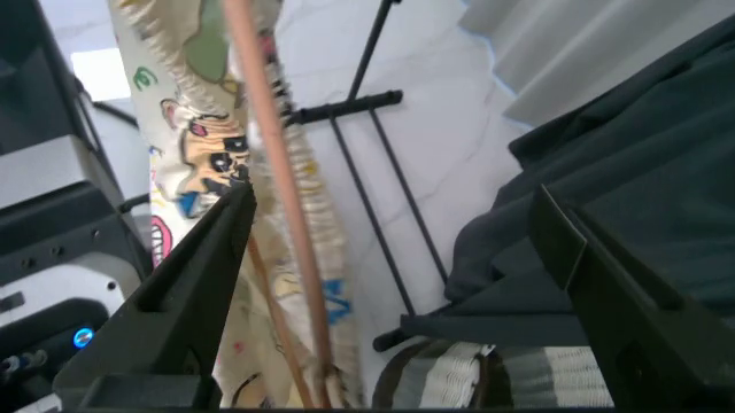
Prompt: Camera distance of the spot at 117,69?
Response: 109.4 cm.

Prompt: Camera-wise, the spot at 449,387 or the spot at 402,334, which is closer?
Response: The spot at 449,387.

Prompt: How far off is the spot at 455,163 from the spot at 377,240?
Response: 40.2 cm.

Prompt: What's the straight distance from the spot at 402,334 over to the spot at 458,135?
Response: 70.9 cm.

Prompt: Work out how far the spot at 455,163 is from the camera's viewpoint.
Response: 128.4 cm.

Prompt: Which one is closer to the lens, the spot at 458,135 or the spot at 377,240, in this image?
Response: The spot at 377,240.

Prompt: How far into the scene is the spot at 417,210, counting from the camera?
Response: 118.8 cm.

